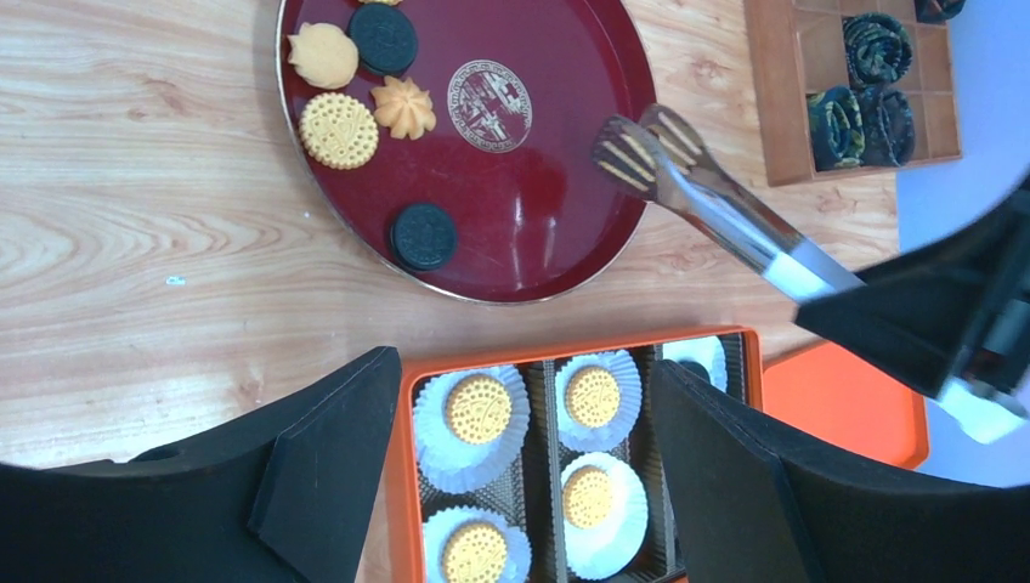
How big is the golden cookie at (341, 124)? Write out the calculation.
Real size ≈ 4.6 cm
Endpoints: (323, 162), (354, 99)
Size in the image = √((354 − 323)² + (162 − 99)²) = 70 px
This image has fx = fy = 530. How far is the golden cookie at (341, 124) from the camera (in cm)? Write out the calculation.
Distance from the camera = focal length × real size / size in the image = 530 × 4.6 / 70 = 34.8 cm
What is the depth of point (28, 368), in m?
0.266
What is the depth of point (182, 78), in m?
0.302
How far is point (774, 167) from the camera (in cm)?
55.7
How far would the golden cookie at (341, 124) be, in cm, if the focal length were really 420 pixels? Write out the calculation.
Distance from the camera = focal length × real size / size in the image = 420 × 4.6 / 70 = 27.6 cm
